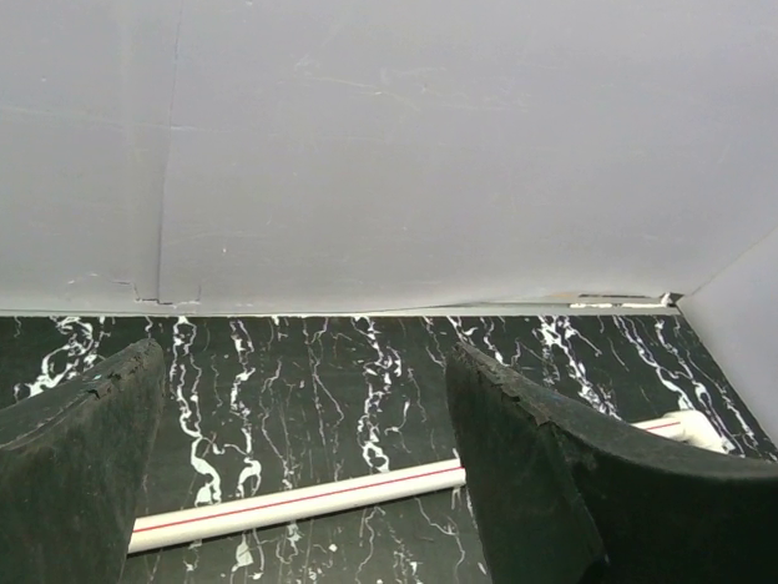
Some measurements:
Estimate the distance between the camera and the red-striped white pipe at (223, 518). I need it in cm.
The red-striped white pipe at (223, 518) has a depth from the camera of 44.9 cm.
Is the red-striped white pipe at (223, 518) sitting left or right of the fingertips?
Aligning the TCP with the red-striped white pipe at (223, 518) requires a shift to the left.
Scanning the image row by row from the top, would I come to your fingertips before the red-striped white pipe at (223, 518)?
Yes.
